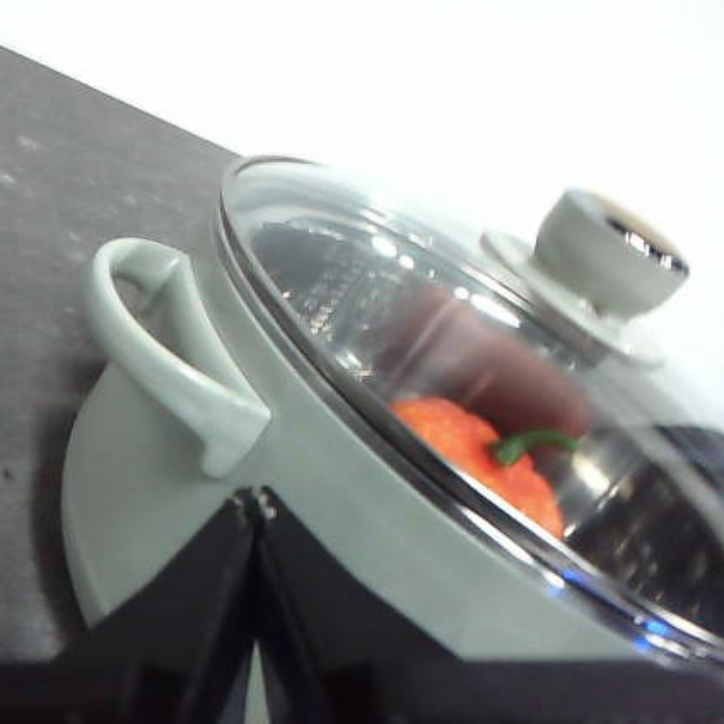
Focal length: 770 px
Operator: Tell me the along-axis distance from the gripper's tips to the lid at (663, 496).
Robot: 15.5 centimetres along the approach axis.
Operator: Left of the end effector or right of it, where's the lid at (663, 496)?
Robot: Right, I think.
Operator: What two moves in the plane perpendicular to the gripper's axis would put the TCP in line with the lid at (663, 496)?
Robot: It's 16.2 centimetres right and 8.8 centimetres down in the gripper's frame.
